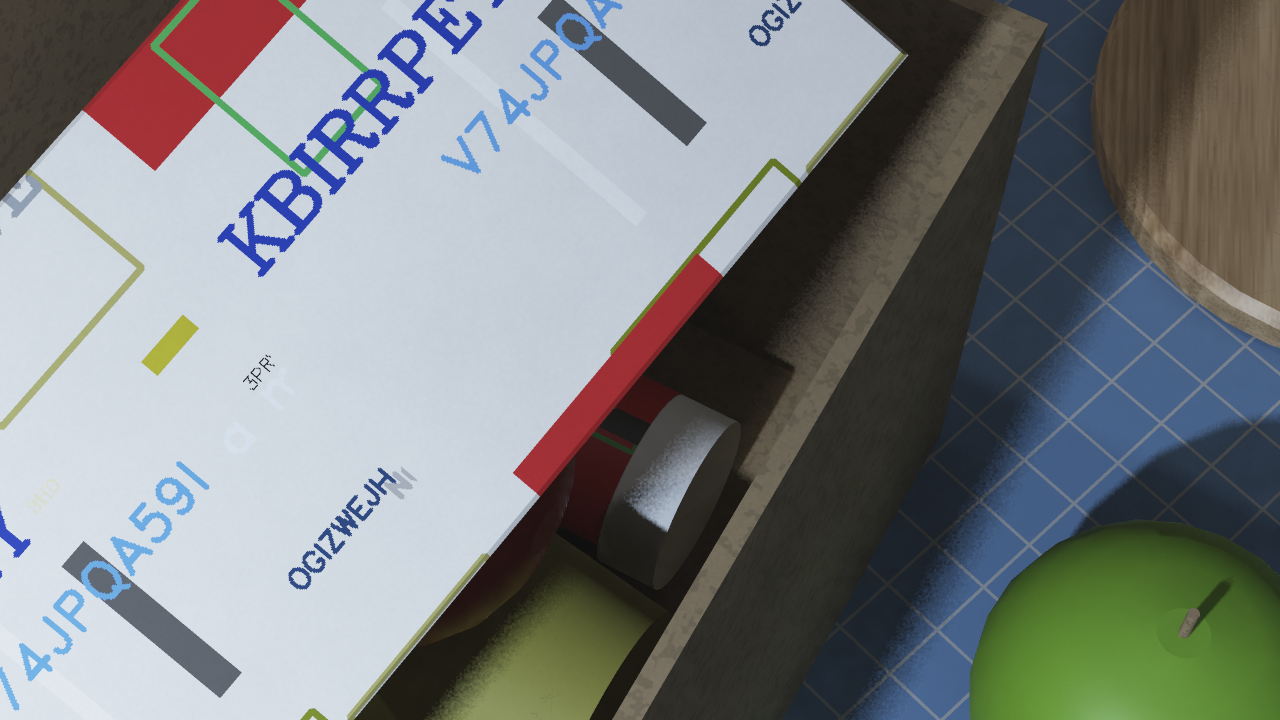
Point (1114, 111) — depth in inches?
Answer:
26.7 inches
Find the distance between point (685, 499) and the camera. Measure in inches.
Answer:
23.2 inches
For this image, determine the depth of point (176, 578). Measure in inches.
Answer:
15.5 inches
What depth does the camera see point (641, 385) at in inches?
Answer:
23.7 inches
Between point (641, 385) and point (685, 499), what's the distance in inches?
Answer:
1.2 inches
